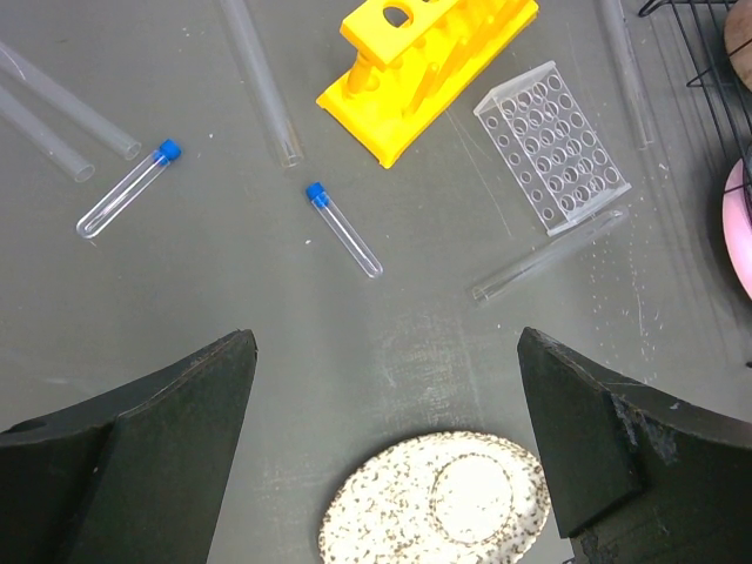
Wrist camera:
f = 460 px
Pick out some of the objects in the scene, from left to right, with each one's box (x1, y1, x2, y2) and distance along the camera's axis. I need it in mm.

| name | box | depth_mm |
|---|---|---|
| clear plastic tube | [0, 41, 141, 160] | 314 |
| clear plastic tube | [0, 87, 94, 182] | 305 |
| test tube with blue cap | [76, 139, 181, 239] | 322 |
| clear plastic tube | [219, 0, 303, 168] | 358 |
| clear plastic tube | [307, 183, 383, 278] | 345 |
| yellow test tube rack | [317, 0, 538, 168] | 386 |
| speckled white plate | [318, 431, 550, 564] | 339 |
| clear plastic tube | [470, 208, 629, 304] | 387 |
| clear plastic tube rack | [474, 61, 631, 236] | 388 |
| clear plastic tube | [600, 0, 654, 149] | 479 |
| black wire rack | [638, 0, 752, 217] | 512 |

